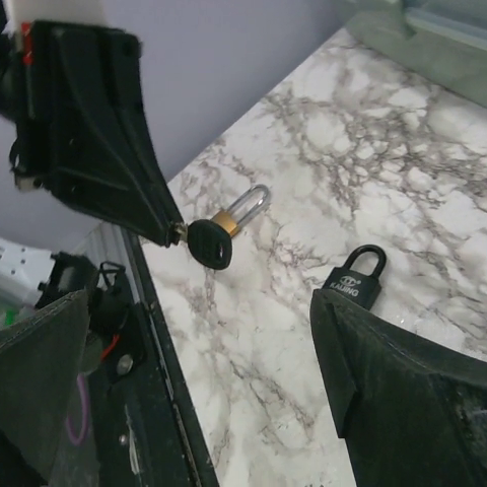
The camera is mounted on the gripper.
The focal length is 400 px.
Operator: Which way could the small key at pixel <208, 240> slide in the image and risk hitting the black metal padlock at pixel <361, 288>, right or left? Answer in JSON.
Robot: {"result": "right"}
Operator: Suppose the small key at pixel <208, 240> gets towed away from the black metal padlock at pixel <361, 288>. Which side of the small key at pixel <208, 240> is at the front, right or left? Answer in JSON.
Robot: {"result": "left"}
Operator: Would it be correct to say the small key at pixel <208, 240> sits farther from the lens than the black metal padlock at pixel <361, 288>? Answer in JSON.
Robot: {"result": "no"}
